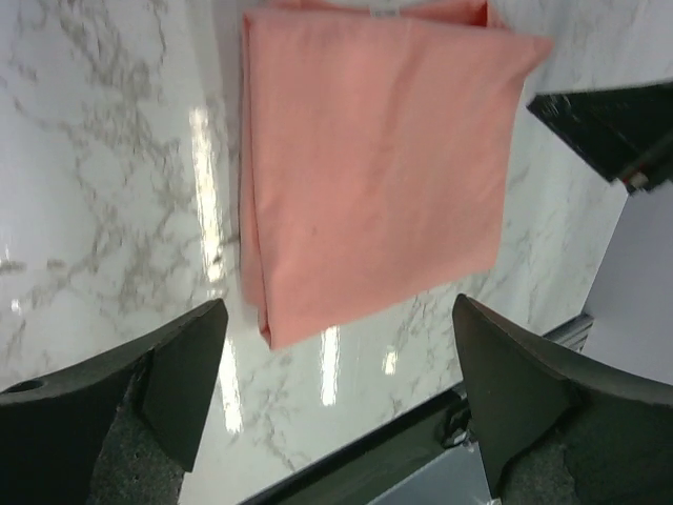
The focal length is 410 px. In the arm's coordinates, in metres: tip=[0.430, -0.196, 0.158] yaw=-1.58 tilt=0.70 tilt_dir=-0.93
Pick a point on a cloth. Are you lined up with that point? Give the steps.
Cloth: pixel (380, 118)
Spot straight below the gripper: (208, 194)
Error right in the picture ≈ 0.116 m
Error up in the picture ≈ 0.038 m
Picture right, in the arm's axes = (cos(yaw), sin(yaw)) = (cos(-1.58), sin(-1.58)) = (-0.009, -1.000)
Picture up, in the arm's axes = (-sin(yaw), cos(yaw)) = (1.000, -0.009)
Move = error right * picture right + error up * picture up = 0.116 * (-0.009, -1.000) + 0.038 * (1.000, -0.009) = (0.037, -0.116) m
Goal = tip + move = (0.430, -0.196) + (0.037, -0.116) = (0.467, -0.312) m
Length of the move = sqrt(0.037^2 + (-0.116)^2) = 0.122 m
Lined up (within 0.02 m)? 0.122 >= 0.02, so no
